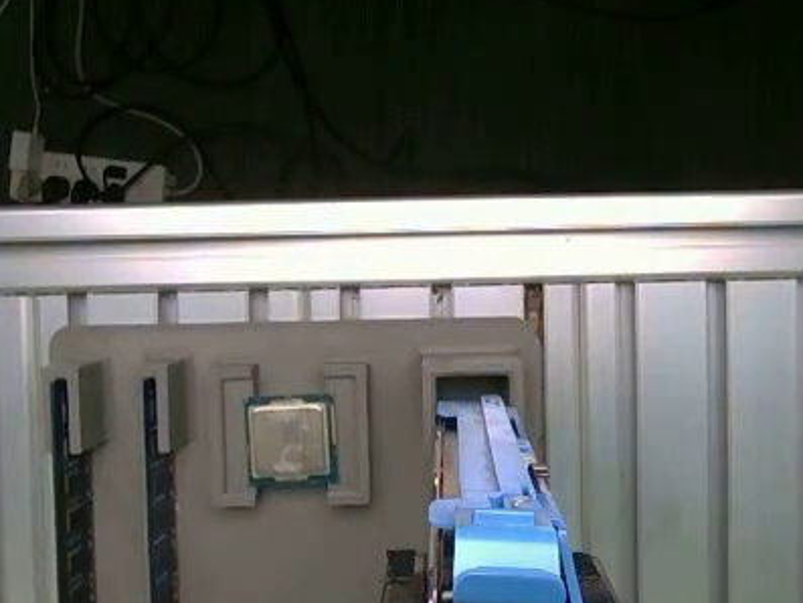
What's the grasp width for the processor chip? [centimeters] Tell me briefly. Roughly 4 cm.
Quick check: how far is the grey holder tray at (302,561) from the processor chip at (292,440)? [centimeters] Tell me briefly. Roughly 6 cm in a straight line.
